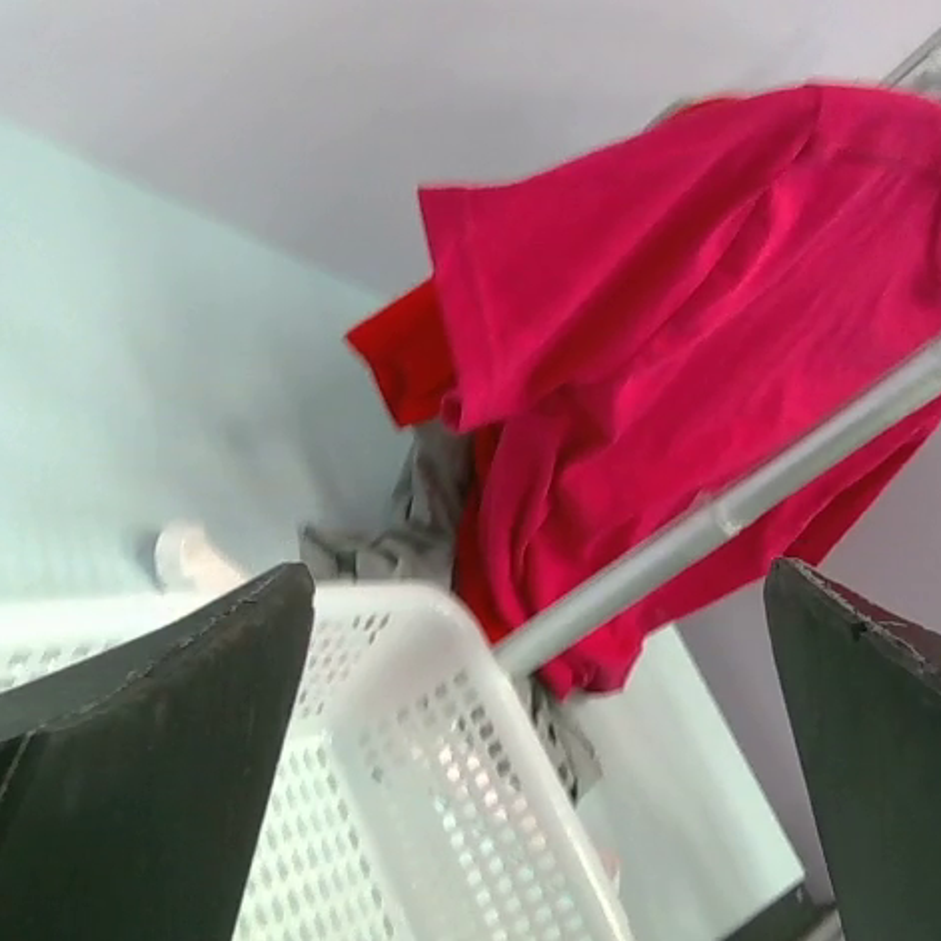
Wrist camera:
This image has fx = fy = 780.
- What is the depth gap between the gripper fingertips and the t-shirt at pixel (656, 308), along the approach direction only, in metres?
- 0.238 metres.
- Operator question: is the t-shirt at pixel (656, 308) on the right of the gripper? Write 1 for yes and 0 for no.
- 1
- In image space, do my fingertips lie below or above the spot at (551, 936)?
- Above.
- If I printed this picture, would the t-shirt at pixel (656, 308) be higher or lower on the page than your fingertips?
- Higher.
